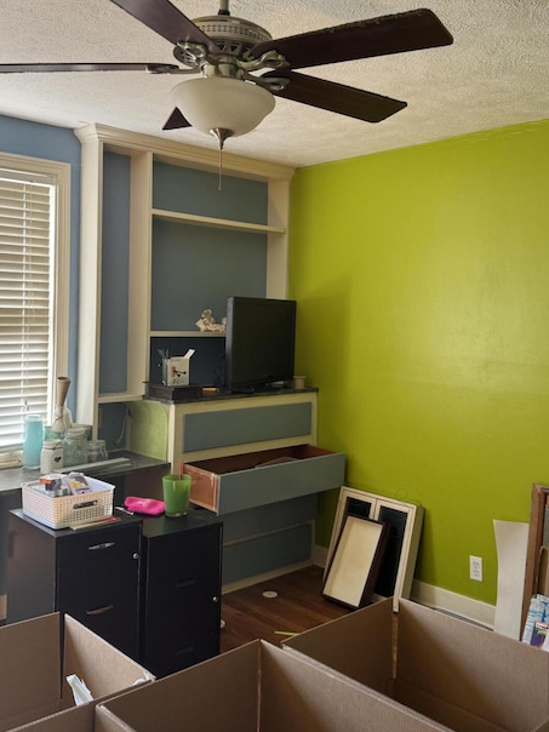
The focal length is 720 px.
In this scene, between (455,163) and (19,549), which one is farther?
(455,163)

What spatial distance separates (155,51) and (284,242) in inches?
86.9

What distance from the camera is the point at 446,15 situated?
2.20 meters

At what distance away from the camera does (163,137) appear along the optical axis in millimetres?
3884

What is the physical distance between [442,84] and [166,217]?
69.3 inches

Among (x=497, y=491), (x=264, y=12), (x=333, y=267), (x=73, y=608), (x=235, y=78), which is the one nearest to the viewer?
(x=235, y=78)

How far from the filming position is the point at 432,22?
1520 mm

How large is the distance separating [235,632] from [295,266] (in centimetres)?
223

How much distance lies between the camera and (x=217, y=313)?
177 inches

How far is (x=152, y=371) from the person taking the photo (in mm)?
4253

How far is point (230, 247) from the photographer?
454cm

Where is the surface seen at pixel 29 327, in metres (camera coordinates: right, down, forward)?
(-1.28, -0.20, 3.77)

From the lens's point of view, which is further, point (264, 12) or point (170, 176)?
point (170, 176)

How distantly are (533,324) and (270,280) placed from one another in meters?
1.85

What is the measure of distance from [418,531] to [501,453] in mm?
671

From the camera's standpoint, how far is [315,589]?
4.23 m

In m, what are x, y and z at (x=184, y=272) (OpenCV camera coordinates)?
(-0.54, -0.57, 4.32)

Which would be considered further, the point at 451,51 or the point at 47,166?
the point at 47,166

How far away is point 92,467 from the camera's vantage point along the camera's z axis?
3.59 m

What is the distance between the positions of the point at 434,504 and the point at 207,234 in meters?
2.09

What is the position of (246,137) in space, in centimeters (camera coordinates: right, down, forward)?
(-15, -123, 377)

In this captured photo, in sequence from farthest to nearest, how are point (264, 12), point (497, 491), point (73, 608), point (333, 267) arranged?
point (333, 267) → point (497, 491) → point (73, 608) → point (264, 12)

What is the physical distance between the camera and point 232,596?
162 inches
